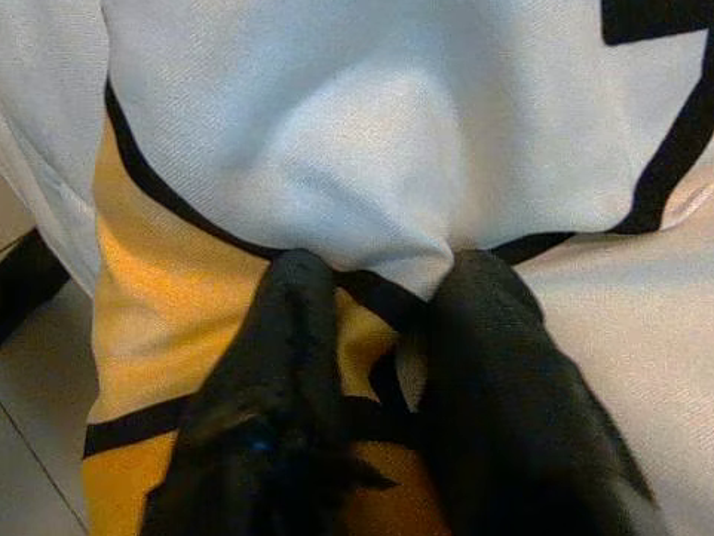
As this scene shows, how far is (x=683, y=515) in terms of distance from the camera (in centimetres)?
8.3

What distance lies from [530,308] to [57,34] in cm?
11.9

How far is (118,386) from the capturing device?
0.337 ft

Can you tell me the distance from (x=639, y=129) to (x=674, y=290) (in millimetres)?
26

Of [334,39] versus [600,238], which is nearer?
[334,39]

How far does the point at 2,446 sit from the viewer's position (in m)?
0.615

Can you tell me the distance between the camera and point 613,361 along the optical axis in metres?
0.090

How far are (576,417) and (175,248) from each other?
64 millimetres

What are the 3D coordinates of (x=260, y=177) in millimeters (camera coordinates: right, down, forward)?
(-14, -13, 84)

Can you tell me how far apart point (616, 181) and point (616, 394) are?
0.032 meters

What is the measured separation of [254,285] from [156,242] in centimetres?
1.8

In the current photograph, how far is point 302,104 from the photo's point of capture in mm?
80

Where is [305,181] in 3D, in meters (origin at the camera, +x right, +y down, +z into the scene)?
(-0.007, -0.012, 0.084)

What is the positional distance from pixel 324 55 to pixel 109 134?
0.119 ft

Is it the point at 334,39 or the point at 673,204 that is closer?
the point at 334,39

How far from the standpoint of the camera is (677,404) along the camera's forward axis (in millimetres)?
85

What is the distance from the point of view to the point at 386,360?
0.094 meters

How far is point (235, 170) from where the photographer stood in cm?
8.4

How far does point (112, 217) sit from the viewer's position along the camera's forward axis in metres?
0.099

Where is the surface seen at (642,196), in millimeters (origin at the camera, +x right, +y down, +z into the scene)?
(47, -12, 101)
